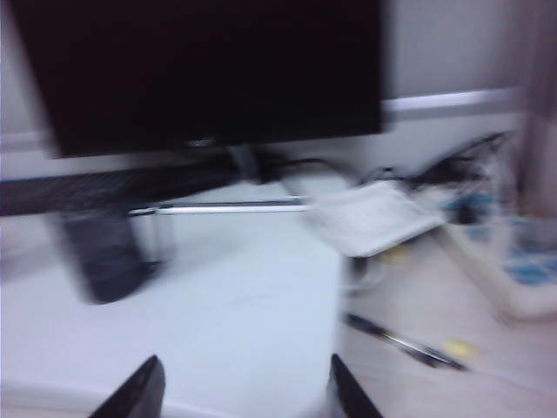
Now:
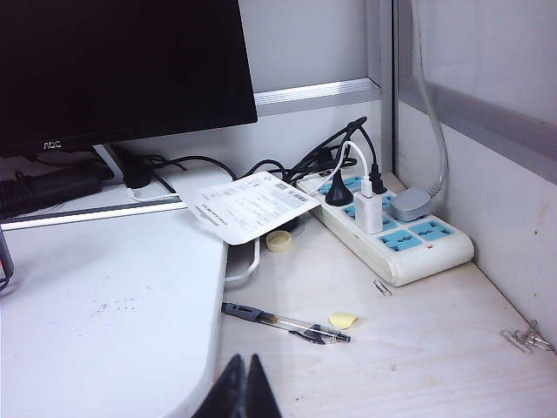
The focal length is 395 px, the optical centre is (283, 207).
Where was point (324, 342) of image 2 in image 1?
[435, 367]
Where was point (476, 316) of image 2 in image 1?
out of view
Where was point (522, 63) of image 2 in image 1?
out of view
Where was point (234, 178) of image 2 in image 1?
[352, 185]
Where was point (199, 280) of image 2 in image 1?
[320, 287]
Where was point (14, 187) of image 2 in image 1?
[162, 176]
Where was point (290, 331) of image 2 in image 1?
[401, 349]
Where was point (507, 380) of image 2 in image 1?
out of view
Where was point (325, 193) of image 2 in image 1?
[445, 209]
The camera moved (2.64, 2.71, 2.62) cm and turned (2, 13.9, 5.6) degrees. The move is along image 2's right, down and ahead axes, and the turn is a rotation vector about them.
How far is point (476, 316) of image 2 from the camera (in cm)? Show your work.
Match in image 1: out of view, so can't triangulate
Estimated depth ≈ 36.2 cm
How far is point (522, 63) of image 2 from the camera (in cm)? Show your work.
Match in image 1: out of view, so can't triangulate
Estimated depth ≈ 31.8 cm
